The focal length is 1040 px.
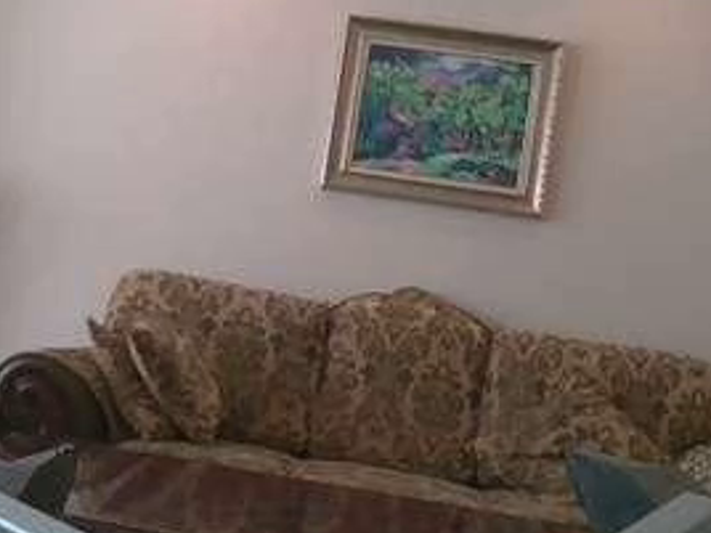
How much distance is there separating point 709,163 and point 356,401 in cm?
153.0

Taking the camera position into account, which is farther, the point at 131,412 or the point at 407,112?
the point at 407,112

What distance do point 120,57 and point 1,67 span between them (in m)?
0.470

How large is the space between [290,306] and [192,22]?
3.862 feet

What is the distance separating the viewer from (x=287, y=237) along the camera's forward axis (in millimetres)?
3801

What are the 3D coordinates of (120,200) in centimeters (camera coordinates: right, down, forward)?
(-88.0, -24.8, 382.5)

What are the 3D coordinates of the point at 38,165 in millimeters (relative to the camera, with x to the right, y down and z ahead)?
(-1201, -382, 3841)

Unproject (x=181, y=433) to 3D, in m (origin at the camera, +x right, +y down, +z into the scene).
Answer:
(-0.507, 0.485, 3.002)

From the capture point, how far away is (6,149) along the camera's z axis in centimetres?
384.9

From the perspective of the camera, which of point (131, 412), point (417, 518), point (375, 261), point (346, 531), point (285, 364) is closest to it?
point (346, 531)

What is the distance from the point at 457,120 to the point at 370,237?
53.0 centimetres

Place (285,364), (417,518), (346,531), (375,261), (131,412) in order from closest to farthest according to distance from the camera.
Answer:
(346,531) → (417,518) → (131,412) → (285,364) → (375,261)

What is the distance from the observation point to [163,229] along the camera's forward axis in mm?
3814

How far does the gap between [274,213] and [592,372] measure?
1249mm

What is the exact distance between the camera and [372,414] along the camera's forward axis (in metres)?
3.413

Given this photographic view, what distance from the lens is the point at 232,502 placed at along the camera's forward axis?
2.006 meters

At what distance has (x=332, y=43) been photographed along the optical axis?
3.834 metres

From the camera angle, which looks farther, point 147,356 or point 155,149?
point 155,149

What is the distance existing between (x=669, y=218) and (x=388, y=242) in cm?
99.6

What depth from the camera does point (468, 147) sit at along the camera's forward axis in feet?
12.442

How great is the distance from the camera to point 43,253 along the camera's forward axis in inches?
150.41

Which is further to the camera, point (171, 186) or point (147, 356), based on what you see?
point (171, 186)

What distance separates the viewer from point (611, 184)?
3.778 meters
